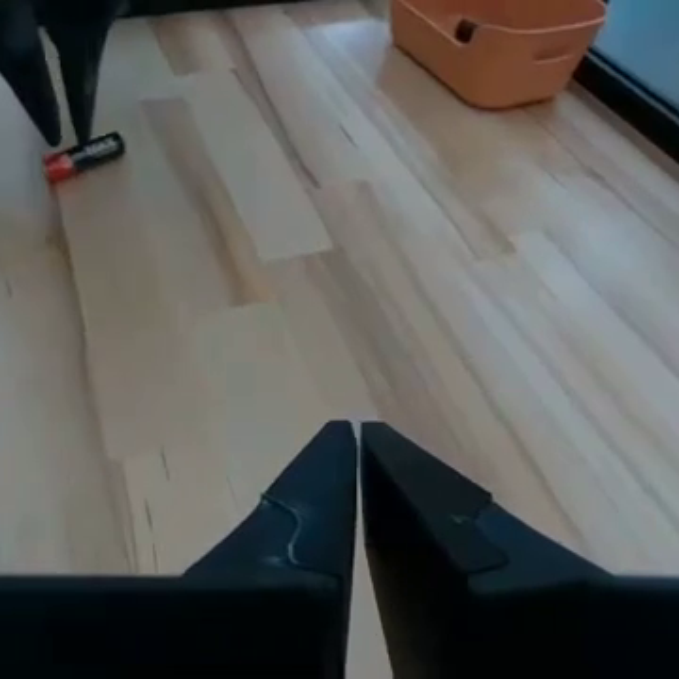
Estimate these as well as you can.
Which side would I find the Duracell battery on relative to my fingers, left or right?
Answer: left
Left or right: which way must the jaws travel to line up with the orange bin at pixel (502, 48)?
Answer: right
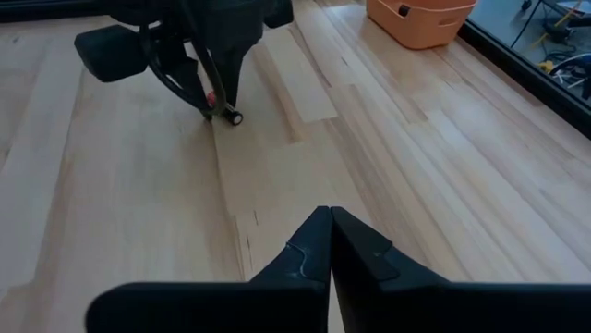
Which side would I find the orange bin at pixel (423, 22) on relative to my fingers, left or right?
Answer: right
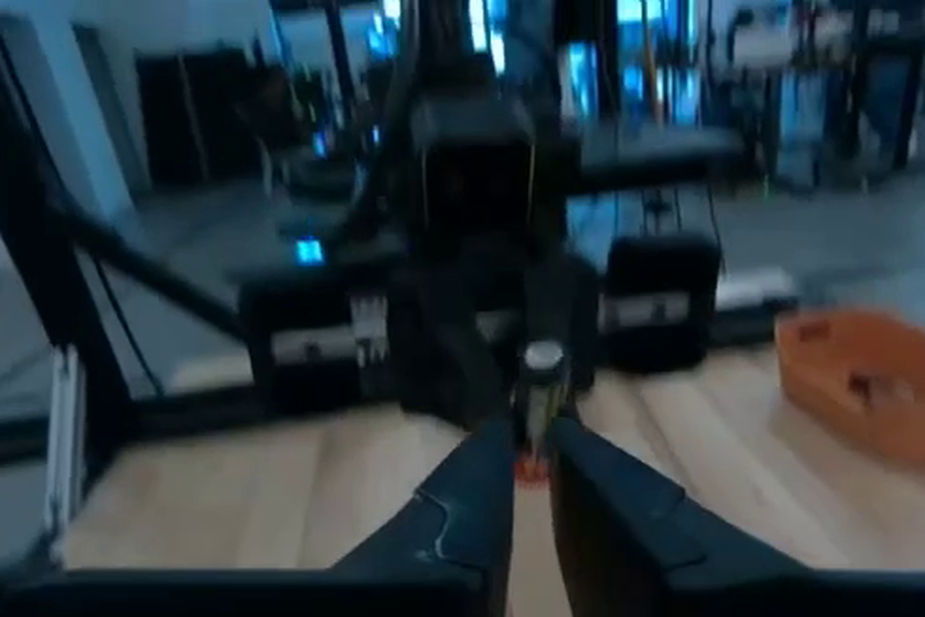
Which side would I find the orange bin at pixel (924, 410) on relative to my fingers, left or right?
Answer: right
